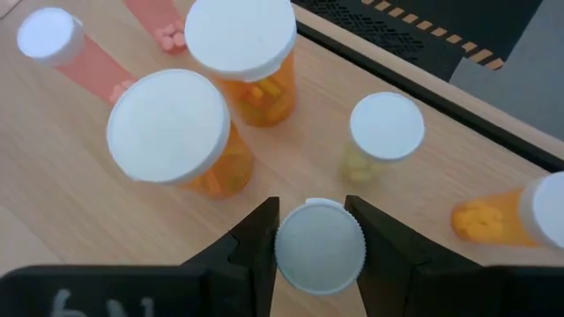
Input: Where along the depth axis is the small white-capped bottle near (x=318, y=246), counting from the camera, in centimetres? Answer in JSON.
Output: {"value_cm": 8}
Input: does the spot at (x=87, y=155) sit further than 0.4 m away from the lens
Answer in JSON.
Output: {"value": false}
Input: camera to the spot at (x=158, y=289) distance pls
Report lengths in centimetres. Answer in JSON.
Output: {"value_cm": 4}
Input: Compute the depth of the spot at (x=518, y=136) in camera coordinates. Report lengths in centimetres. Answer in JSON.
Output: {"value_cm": 17}
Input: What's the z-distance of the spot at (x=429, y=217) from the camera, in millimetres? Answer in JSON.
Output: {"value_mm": 151}
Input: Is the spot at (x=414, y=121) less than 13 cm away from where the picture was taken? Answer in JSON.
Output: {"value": true}
